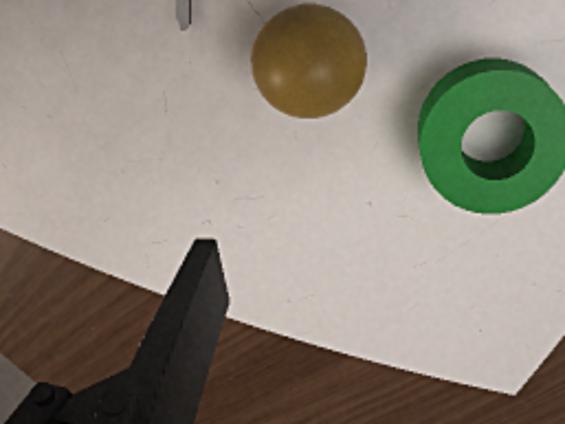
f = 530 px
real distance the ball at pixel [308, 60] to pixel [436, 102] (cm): 5.8
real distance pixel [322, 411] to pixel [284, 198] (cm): 16.4
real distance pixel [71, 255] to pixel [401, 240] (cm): 19.1
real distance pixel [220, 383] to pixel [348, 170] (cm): 17.8
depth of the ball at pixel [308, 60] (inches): 6.8
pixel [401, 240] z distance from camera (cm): 25.5
